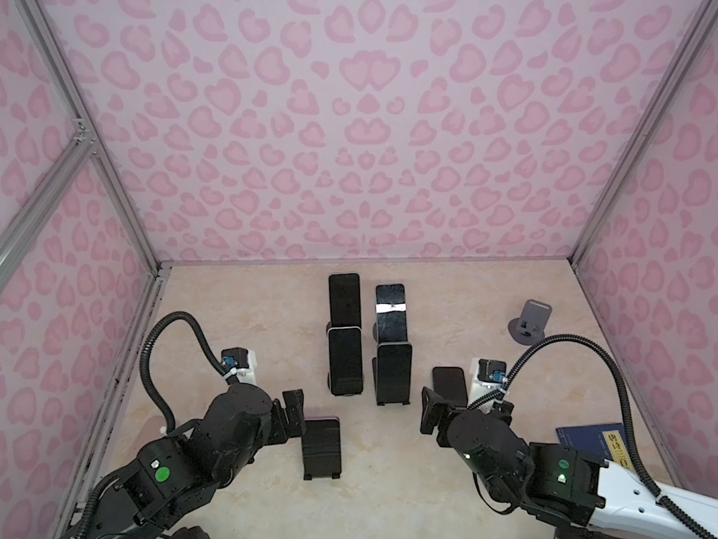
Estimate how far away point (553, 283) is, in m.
1.20
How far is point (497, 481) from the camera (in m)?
0.55
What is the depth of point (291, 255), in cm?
125.2
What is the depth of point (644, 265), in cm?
101.6
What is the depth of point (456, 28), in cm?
83.5
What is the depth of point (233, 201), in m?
1.11
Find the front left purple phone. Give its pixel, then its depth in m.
(320, 442), 0.804 m
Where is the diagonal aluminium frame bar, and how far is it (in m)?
(78, 147), 0.892 m
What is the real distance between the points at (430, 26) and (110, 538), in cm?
93.5
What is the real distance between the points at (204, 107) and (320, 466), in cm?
76.4
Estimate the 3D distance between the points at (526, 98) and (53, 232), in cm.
99.7
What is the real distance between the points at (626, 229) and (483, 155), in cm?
40.1
